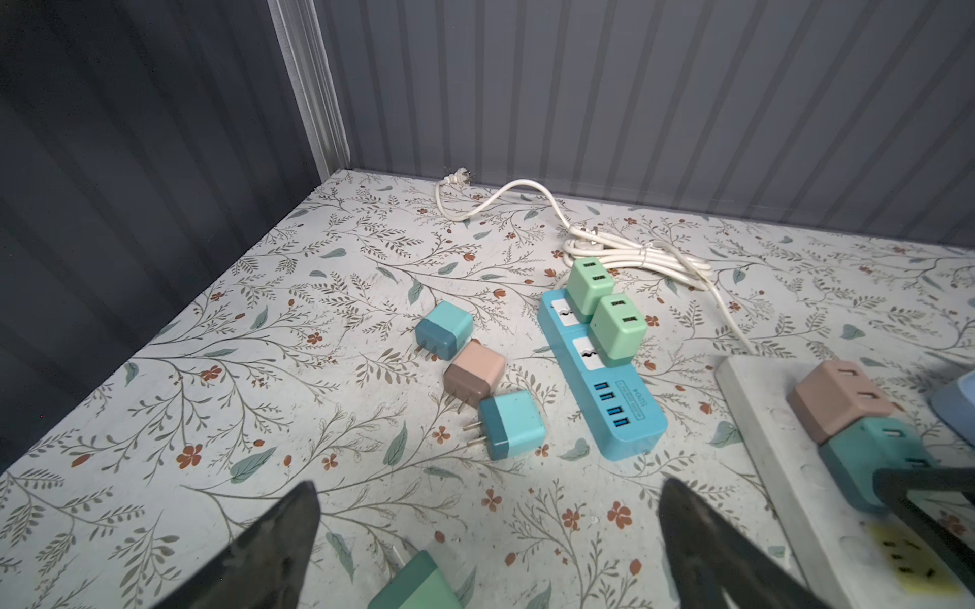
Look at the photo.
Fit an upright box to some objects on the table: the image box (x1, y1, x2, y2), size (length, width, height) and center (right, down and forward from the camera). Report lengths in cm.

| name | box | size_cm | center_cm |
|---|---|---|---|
| blue plastic object | [479, 390, 546, 461] | [4.4, 4.1, 2.7] | [1.8, 9.3, 27.7] |

